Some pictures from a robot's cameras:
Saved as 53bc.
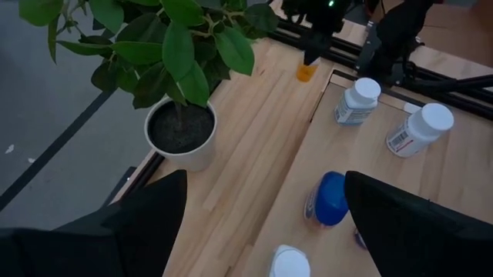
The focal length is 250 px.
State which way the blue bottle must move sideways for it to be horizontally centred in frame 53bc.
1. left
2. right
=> 1
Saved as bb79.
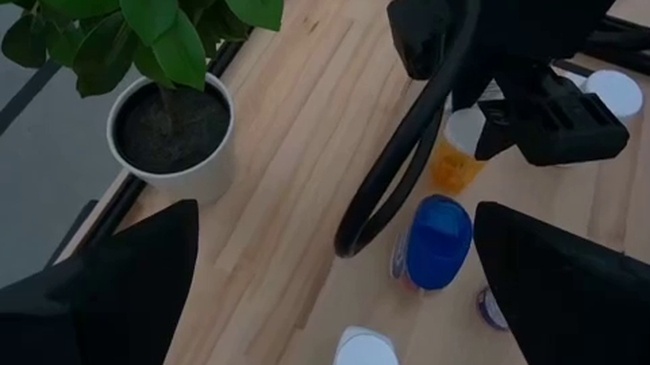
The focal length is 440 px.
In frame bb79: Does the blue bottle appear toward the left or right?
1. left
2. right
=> 2
